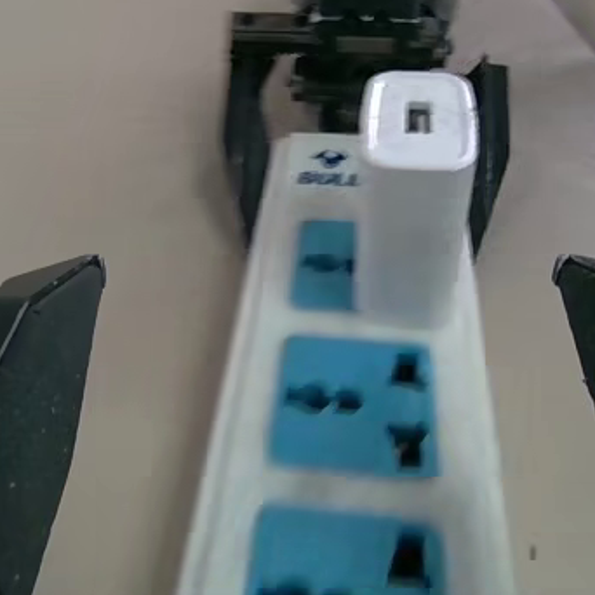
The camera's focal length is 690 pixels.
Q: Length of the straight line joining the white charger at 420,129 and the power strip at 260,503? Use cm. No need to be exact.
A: 8 cm
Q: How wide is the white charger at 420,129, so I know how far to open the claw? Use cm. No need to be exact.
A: 2 cm
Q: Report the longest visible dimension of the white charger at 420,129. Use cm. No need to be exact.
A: 6 cm
